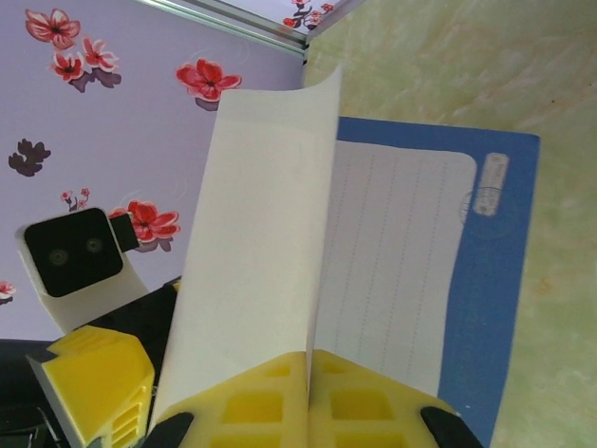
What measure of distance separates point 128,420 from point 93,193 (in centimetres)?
55.2

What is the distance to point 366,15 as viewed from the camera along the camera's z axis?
0.490 m

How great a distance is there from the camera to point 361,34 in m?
0.500

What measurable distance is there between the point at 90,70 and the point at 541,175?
24.97 inches

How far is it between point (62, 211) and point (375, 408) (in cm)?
64.6

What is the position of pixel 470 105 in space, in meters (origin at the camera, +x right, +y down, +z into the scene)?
(0.153, -0.105, 0.327)

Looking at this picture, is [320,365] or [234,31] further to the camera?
[234,31]

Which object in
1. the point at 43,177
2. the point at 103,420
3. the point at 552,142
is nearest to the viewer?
the point at 103,420

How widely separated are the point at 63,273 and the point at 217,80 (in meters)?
0.558

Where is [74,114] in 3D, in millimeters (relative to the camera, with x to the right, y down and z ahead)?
(-354, -173, 580)

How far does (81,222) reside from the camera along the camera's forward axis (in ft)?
0.667

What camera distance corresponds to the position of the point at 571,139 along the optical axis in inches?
9.84

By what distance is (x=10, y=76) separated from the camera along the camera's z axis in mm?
541

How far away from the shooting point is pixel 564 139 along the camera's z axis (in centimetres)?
25.4

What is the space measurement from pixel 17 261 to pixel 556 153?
2.267 feet

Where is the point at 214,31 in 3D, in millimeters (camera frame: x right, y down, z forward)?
(-151, -346, 661)

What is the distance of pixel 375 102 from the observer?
0.453m

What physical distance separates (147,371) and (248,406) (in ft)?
0.254

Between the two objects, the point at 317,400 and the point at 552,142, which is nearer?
the point at 317,400

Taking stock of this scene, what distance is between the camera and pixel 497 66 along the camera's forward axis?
0.306 m

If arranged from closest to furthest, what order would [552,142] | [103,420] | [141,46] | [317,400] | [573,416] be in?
[317,400], [103,420], [573,416], [552,142], [141,46]

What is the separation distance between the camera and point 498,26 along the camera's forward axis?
0.309 m
